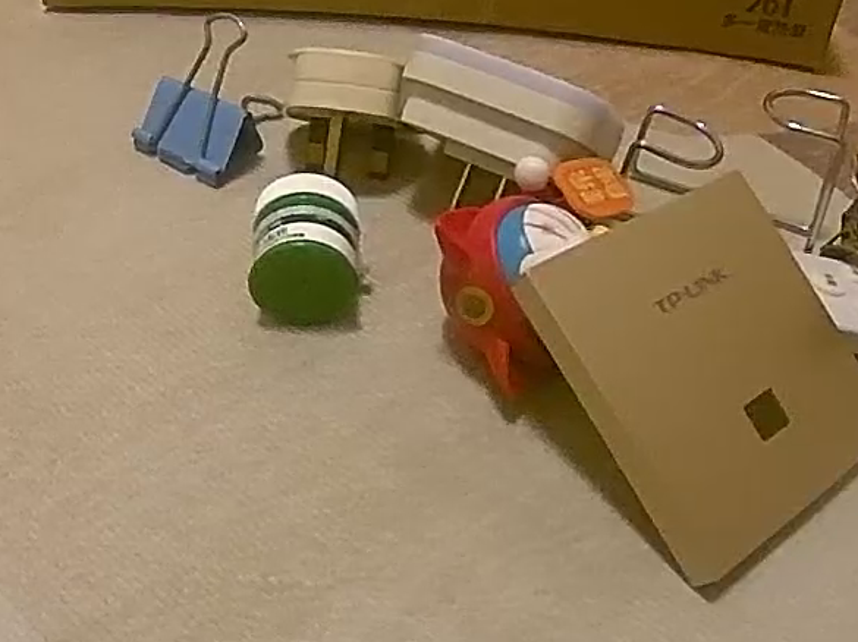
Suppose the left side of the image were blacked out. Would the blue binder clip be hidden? yes
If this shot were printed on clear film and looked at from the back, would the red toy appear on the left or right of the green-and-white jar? left
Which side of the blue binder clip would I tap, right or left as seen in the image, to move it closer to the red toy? left
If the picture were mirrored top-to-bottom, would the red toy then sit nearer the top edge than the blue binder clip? yes
